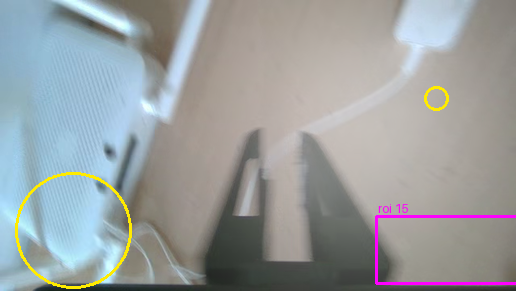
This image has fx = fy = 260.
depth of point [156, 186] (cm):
26.4
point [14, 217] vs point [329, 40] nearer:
point [329, 40]
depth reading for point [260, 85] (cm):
23.2
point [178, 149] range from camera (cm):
25.7
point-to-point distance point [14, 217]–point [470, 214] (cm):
40.5
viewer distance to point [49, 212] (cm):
24.8
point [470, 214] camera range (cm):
17.5
